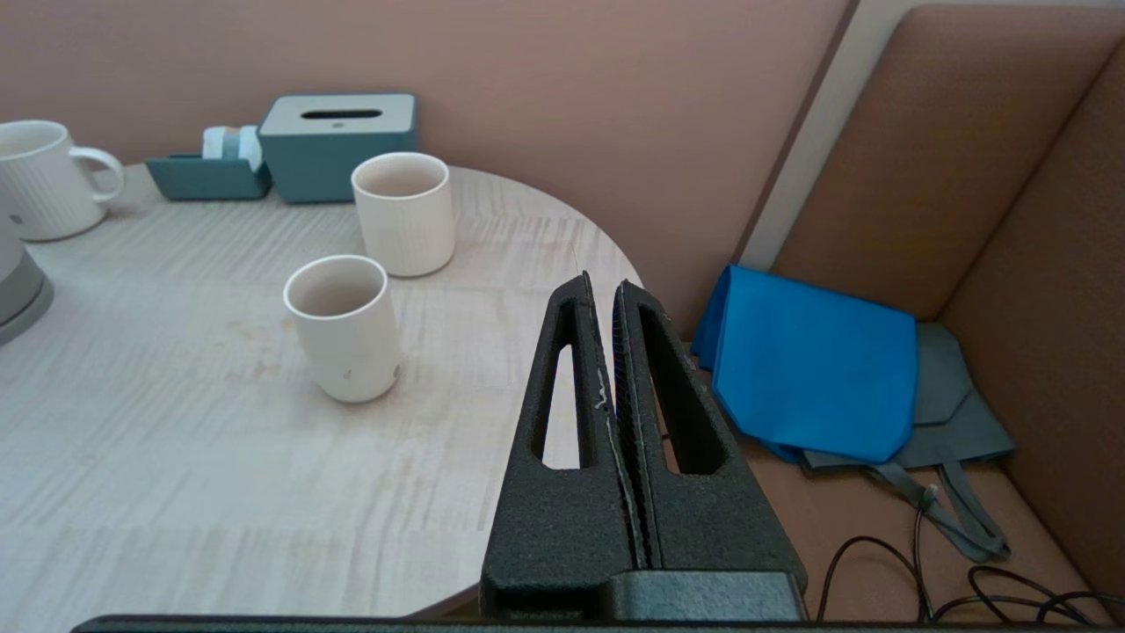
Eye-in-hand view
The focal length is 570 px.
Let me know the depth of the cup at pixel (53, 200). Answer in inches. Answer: I'd say 22.9 in.
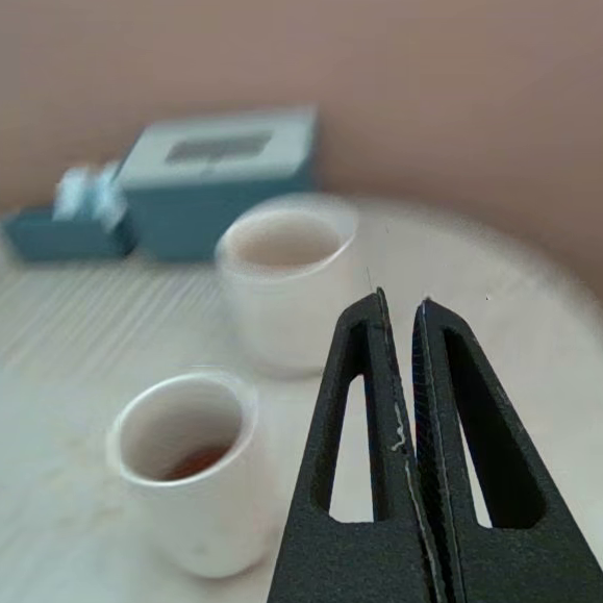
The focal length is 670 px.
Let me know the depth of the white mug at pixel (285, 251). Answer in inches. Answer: I'd say 20.2 in.
